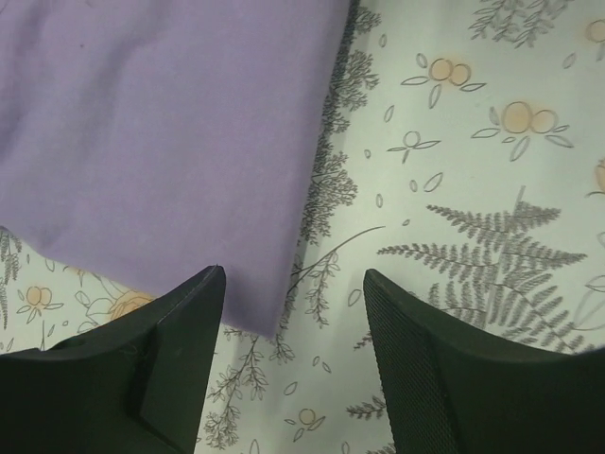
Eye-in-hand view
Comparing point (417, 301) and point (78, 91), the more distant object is point (78, 91).
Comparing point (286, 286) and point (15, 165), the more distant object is point (15, 165).
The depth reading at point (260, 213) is 16.3 cm.
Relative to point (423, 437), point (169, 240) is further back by 9.8 cm.
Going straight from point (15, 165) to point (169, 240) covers 9.8 cm.
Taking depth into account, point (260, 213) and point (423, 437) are 10.9 cm apart.
